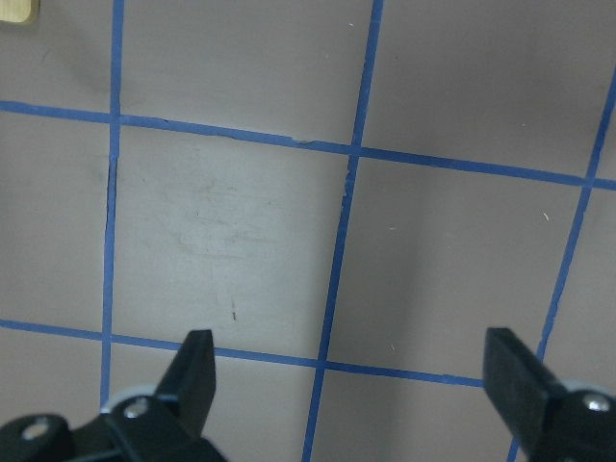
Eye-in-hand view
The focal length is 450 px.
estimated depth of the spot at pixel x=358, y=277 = 480mm
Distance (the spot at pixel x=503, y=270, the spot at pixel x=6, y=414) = 586mm
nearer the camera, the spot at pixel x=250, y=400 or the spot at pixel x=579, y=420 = the spot at pixel x=579, y=420
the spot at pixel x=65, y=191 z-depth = 460mm
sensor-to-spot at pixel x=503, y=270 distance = 477mm
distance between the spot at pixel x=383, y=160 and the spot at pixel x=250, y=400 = 307mm
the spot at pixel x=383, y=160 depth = 451mm
